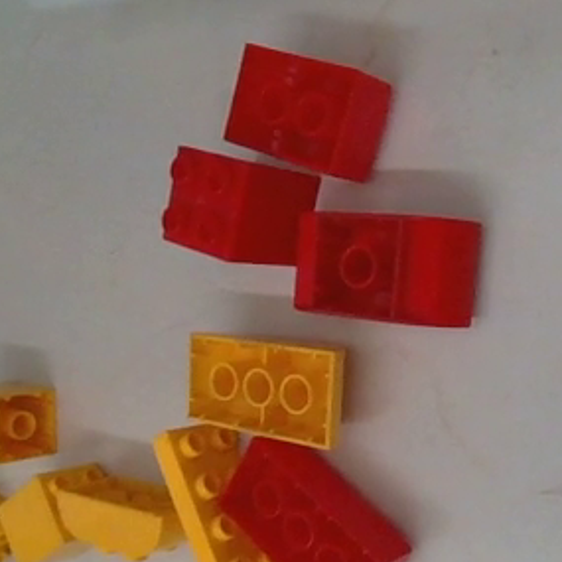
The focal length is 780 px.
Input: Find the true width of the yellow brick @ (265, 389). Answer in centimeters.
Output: 3.2 centimeters
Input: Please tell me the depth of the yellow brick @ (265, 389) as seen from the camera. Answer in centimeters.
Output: 26.5 centimeters
